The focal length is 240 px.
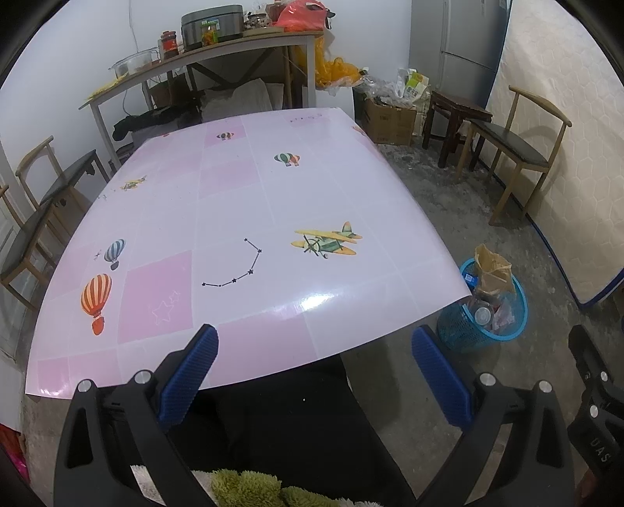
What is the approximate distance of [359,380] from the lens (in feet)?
1.927

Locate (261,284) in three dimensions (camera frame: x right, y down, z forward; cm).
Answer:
(-4.7, 2.1, 21.8)

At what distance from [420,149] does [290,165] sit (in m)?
1.447

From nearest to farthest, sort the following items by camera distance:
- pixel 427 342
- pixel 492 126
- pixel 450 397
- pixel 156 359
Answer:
pixel 450 397
pixel 427 342
pixel 156 359
pixel 492 126

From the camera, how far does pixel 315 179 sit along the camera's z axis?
32.6cm

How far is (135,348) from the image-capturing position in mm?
173

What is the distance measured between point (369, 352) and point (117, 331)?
24.11 inches

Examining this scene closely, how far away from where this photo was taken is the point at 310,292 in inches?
8.38

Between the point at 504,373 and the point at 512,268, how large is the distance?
0.490 metres

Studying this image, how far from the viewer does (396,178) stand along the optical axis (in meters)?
0.336

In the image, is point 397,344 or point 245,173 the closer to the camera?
point 245,173

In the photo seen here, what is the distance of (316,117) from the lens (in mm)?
506

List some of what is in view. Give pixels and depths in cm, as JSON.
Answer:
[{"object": "pink table", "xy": [242, 211], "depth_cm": 28.6}]

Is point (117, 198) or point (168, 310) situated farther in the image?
point (117, 198)

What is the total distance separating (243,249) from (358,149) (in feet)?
0.925

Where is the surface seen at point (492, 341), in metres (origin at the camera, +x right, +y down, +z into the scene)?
(0.444, 0.196, 0.443)

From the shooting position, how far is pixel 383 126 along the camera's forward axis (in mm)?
1330

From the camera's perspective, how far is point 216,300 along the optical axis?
20.8cm
